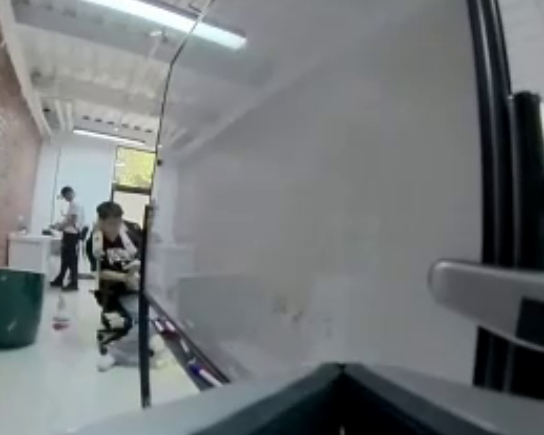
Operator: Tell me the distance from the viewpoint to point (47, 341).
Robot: 2.20 m
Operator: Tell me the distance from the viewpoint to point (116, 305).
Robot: 2.13 m
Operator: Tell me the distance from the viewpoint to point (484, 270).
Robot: 0.12 m
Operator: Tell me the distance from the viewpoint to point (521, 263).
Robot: 0.13 m
